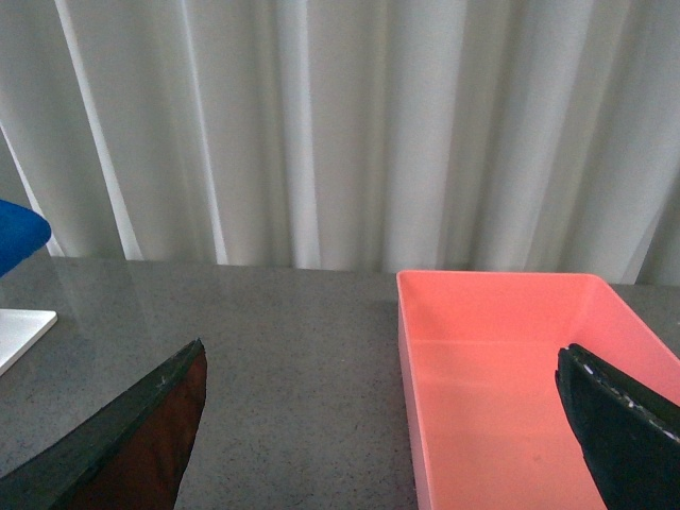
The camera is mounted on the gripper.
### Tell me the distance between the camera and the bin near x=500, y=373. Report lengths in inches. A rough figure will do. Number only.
20

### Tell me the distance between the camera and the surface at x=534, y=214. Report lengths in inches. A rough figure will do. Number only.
25

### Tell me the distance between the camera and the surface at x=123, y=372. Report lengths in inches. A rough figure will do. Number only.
20

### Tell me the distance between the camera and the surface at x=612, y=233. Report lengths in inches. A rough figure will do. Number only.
26

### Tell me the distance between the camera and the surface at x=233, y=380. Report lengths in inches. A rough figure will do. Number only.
20

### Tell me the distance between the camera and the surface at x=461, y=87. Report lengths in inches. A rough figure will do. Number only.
22

